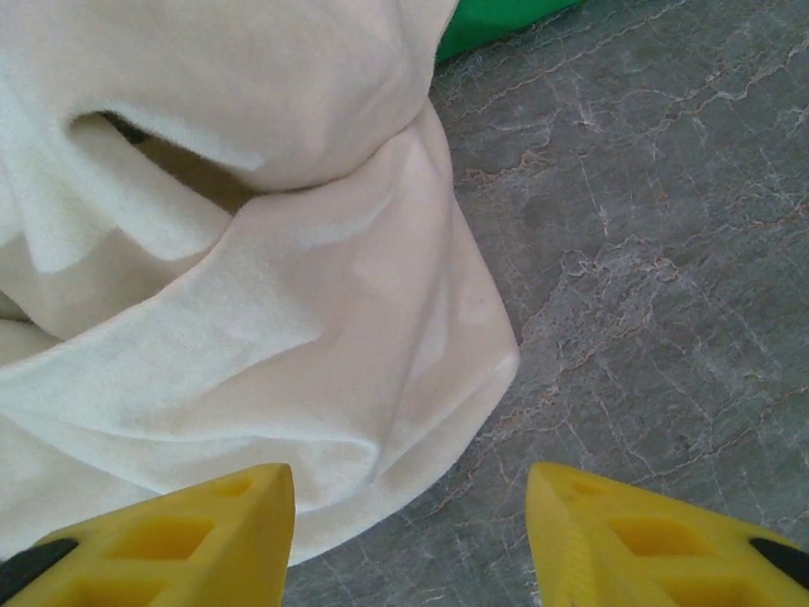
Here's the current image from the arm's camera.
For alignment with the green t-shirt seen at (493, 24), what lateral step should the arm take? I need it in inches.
right 1.2 in
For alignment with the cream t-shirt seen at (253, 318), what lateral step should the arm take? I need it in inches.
left 1.5 in
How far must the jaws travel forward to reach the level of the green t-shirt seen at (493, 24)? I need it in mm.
135 mm
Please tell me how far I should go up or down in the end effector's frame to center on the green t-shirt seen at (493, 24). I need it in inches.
up 3.3 in
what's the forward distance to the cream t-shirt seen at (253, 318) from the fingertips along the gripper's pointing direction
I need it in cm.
3.8 cm
